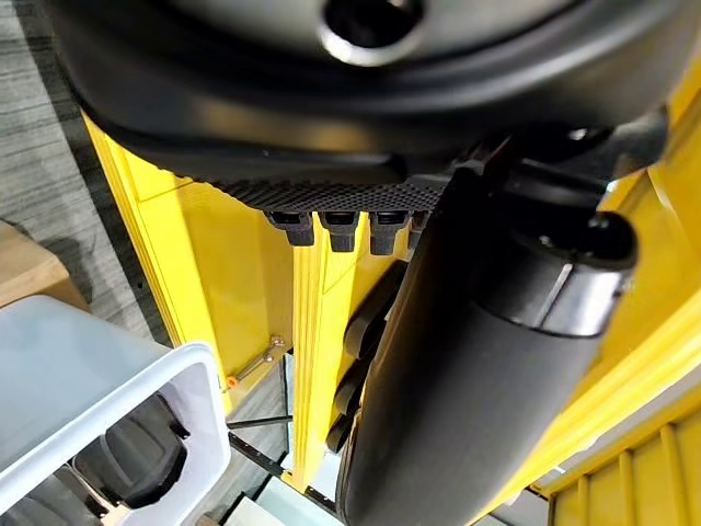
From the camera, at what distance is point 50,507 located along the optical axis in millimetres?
467

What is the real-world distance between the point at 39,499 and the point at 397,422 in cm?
65.3

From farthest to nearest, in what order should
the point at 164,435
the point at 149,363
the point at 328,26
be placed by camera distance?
the point at 164,435
the point at 149,363
the point at 328,26

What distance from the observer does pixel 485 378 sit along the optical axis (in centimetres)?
6.4

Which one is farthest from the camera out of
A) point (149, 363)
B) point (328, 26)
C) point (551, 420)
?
point (149, 363)

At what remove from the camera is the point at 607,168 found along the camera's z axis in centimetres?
5.2

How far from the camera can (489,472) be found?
0.249 ft

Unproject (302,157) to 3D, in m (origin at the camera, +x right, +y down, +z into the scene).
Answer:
(-0.011, -0.021, 0.057)

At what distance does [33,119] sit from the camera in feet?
1.95

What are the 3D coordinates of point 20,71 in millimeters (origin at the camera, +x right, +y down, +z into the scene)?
(-597, -354, 547)

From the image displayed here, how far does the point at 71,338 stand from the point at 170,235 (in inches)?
13.12

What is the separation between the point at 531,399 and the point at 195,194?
81.9 centimetres

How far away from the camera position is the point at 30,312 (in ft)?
1.52

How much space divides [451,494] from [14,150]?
883mm

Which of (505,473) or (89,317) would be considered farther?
(89,317)

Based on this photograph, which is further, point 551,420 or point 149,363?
point 149,363

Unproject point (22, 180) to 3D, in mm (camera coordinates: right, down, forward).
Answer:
(-658, -186, 619)

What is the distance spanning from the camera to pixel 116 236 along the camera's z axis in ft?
2.75

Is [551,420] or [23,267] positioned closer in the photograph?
[551,420]

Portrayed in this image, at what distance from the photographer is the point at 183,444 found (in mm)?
665

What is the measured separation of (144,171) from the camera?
0.61 metres

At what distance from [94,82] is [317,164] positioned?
3.4cm
